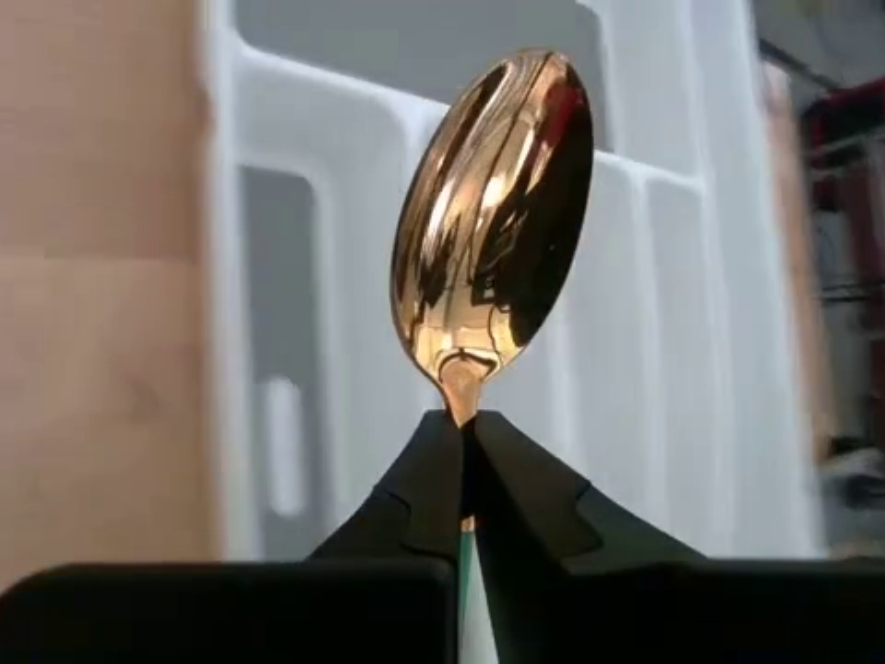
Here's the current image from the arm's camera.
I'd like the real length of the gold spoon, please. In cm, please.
Roughly 5.8 centimeters.

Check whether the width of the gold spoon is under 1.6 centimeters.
No.

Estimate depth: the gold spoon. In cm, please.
9.8 centimeters.

